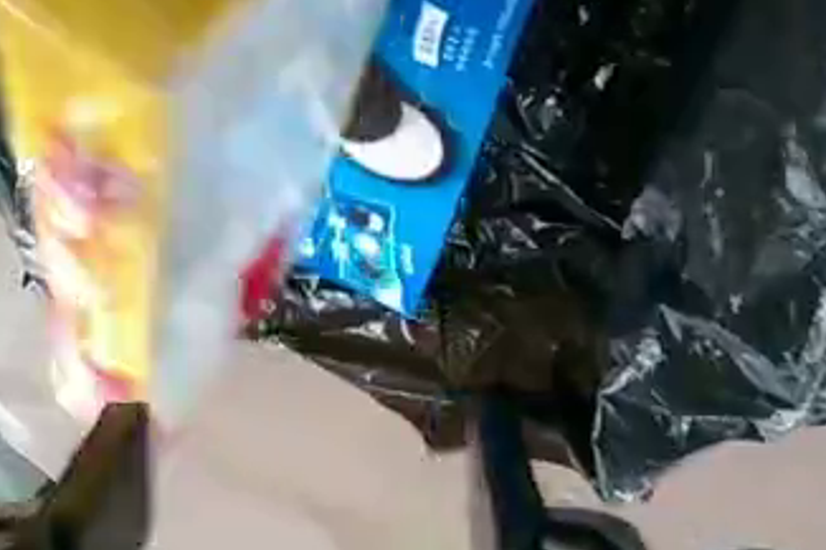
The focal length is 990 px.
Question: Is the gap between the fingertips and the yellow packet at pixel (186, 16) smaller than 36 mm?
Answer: nope

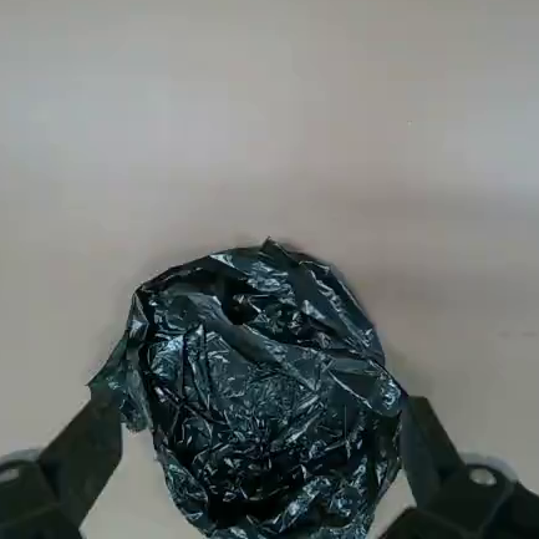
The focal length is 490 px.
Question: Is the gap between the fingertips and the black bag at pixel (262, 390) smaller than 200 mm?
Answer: nope

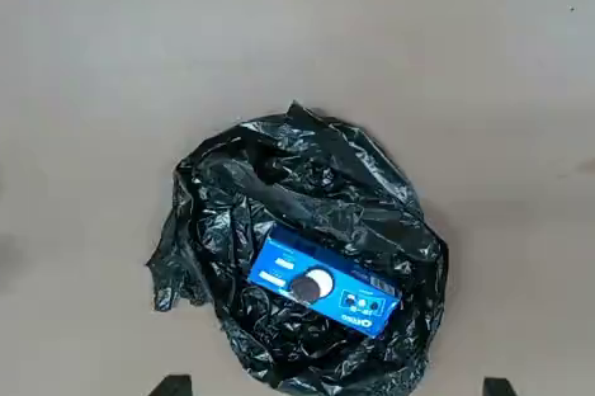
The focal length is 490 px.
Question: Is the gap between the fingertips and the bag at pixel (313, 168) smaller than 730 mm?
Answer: yep

